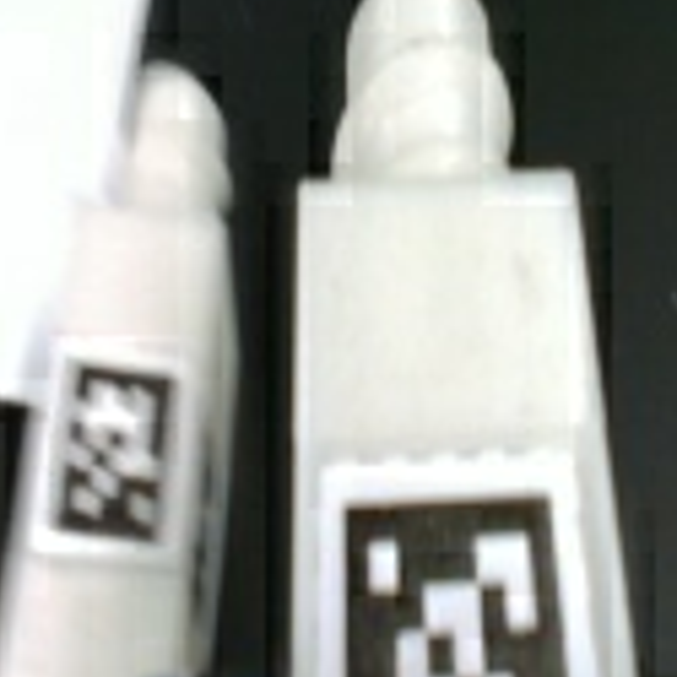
### Depth of point (165, 446) from the viewer, in inches? Round it.
6 in

### How far is point (208, 176) from me, looking through this camera, in inches? Round it.
7 in

### How far is point (213, 316) from point (208, 176), in inches? Round it.
1 in

### i need the depth for point (100, 403)
[inches] Round it.
6 in

### Taking 10 in as the threshold, is point (213, 316) beyond it from the camera?
nope

### What is the direct line distance between point (100, 403) and point (674, 560), in inches? Round it.
5 in

### Where along the depth axis is point (35, 392), counting from the camera, in inches? Round it.
7 in

### How far away from the viewer does point (67, 343) sit, in inches? Round it.
6 in

